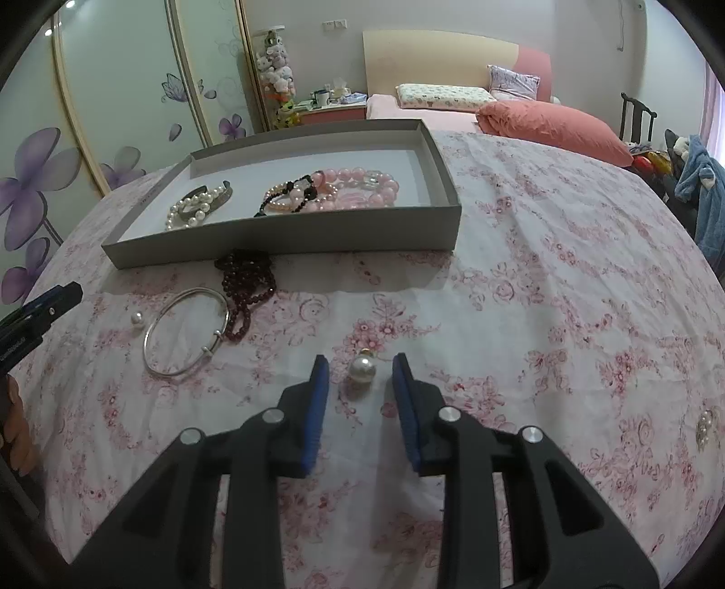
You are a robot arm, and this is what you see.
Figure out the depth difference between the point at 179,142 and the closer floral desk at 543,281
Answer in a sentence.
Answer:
From the camera, the point at 179,142 is more distant than the floral desk at 543,281 by 909 mm.
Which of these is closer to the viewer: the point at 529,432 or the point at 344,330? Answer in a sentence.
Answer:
Between the point at 529,432 and the point at 344,330, the one more in the foreground is the point at 529,432.
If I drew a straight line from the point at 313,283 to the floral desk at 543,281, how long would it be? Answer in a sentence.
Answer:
From the point at 313,283 to the floral desk at 543,281 it is 147 mm.
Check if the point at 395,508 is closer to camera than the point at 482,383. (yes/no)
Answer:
Yes
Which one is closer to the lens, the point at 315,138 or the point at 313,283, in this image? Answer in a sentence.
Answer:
Checking the point at 315,138 against the point at 313,283, the one with less depth is the point at 313,283.
